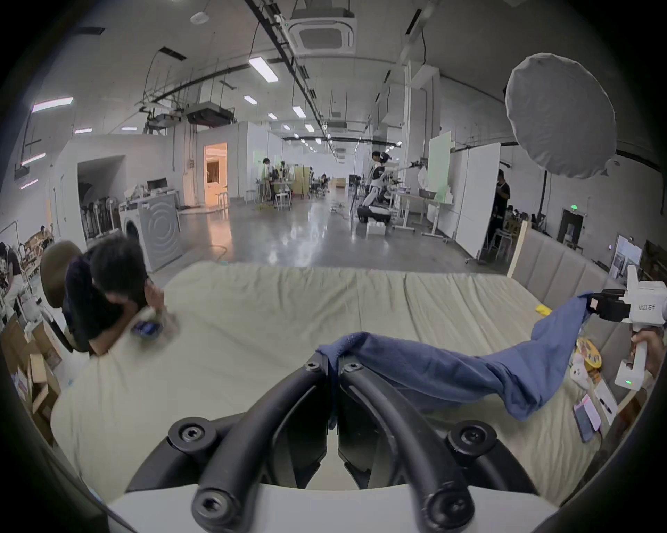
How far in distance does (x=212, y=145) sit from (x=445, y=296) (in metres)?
7.849

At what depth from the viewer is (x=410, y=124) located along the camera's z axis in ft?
14.431

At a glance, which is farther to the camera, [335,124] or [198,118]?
[335,124]

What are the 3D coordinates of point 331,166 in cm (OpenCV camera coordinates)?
(-6.1, -349.2, 624.5)

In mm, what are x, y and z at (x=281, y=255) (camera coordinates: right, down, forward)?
(-674, -149, 2516)

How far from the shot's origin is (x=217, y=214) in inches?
185.63

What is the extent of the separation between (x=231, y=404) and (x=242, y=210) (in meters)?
5.703

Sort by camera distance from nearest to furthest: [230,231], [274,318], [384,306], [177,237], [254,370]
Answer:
[254,370] < [274,318] < [384,306] < [177,237] < [230,231]

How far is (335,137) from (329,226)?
439.6 cm

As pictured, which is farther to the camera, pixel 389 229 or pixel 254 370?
pixel 389 229

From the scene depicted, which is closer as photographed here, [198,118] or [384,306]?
[384,306]

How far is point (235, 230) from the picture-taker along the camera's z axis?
3.548 m

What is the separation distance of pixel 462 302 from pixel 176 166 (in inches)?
316.99

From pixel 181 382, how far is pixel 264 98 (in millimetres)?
7633

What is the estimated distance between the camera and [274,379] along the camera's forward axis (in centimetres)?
44.2

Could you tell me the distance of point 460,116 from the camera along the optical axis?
442.4 centimetres

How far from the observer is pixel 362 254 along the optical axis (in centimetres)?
268.2

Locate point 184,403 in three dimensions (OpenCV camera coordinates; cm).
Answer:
(-36.7, 33.5, 31.5)

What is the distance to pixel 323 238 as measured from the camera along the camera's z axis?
10.631 feet

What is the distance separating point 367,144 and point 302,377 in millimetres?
7277

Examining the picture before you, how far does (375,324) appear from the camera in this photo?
26.44 inches

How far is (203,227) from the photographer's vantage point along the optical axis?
12.164ft

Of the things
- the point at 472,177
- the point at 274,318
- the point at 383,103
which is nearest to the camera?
the point at 274,318
